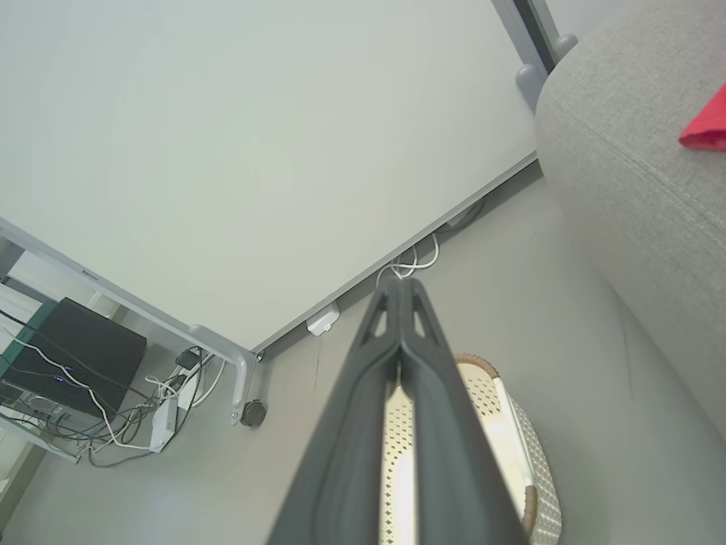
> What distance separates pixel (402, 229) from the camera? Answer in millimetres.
840 millimetres
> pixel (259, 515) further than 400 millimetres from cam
yes
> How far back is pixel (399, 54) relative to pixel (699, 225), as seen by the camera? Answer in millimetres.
431 millimetres
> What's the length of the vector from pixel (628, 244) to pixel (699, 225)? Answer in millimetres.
75 millimetres
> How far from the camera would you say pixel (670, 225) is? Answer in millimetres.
205 millimetres
